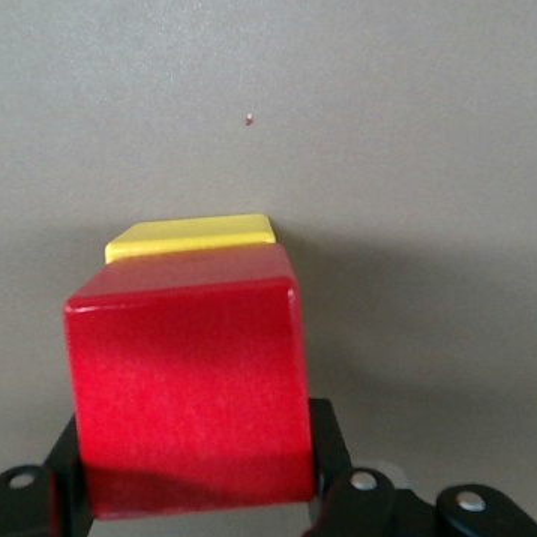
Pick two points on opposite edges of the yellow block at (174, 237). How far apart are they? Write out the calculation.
True span ≈ 5.2 cm
Opposite edges: (105, 246), (270, 225)
Span in the image = sqrt((270 - 105)^2 + (246 - 225)^2) = 166 px
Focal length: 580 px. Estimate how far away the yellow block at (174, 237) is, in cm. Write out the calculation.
Distance = focal length * true span / span in the image = 580 * 5.2 / 166 = 18.2 cm
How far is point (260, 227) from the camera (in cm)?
18.2
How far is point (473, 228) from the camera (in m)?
0.216
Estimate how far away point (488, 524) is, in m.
0.100
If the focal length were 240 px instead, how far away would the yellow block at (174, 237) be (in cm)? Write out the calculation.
Distance = focal length * true span / span in the image = 240 * 5.2 / 166 = 7.5 cm
